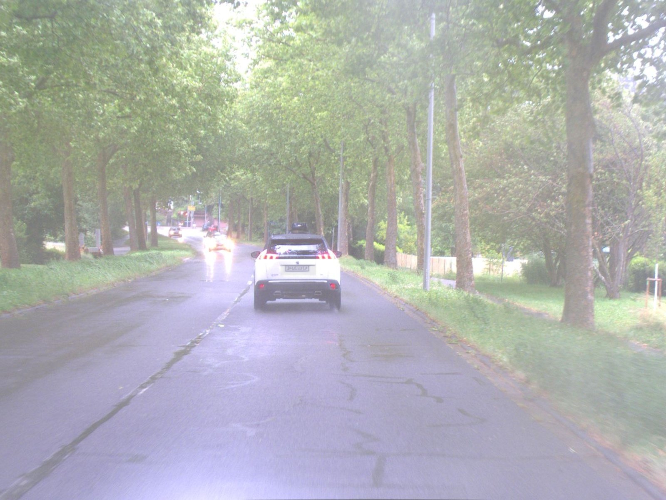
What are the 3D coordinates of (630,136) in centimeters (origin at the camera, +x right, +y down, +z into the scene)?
(1305, -492, 6224)

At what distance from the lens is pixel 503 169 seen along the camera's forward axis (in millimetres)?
64390

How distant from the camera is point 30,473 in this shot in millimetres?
9267

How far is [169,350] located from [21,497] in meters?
11.0

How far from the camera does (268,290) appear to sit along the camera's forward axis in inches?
1088

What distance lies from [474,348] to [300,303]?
8.56 metres

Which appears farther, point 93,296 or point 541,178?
point 541,178

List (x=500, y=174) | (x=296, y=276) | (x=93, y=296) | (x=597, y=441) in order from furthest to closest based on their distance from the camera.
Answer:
(x=500, y=174) > (x=93, y=296) > (x=296, y=276) > (x=597, y=441)

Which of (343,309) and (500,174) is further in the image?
(500,174)

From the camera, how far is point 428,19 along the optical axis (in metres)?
29.0

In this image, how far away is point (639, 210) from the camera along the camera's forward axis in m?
65.6

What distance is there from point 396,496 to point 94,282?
3145 cm

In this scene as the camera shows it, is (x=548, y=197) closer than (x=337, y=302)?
No

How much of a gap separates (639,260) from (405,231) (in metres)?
11.0

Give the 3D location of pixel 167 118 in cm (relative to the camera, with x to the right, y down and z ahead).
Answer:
(-599, -474, 5176)

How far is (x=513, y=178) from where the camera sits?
64.3 m

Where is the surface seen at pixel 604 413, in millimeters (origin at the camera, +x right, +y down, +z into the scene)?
(2175, 1305, 11403)

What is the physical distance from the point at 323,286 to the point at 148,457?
17813mm

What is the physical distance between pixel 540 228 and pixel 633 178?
513 cm

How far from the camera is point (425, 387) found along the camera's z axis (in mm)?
14963

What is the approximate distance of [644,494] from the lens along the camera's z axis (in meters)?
8.73

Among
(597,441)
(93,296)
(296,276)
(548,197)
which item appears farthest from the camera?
(548,197)

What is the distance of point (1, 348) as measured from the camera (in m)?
19.4
